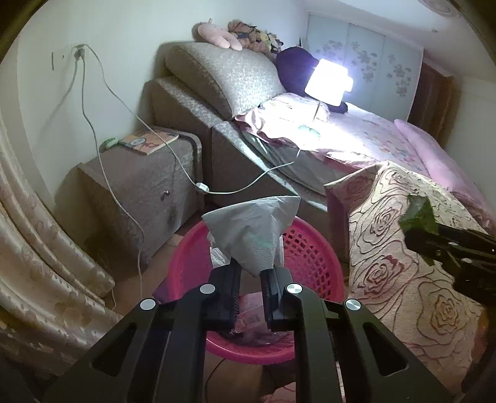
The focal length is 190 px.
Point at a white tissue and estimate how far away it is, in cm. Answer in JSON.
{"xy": [247, 231], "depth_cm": 9.8}
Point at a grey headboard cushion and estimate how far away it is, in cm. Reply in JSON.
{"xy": [235, 81], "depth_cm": 78.6}
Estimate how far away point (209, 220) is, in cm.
10.5
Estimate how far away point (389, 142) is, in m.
0.966
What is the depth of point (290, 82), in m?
1.220
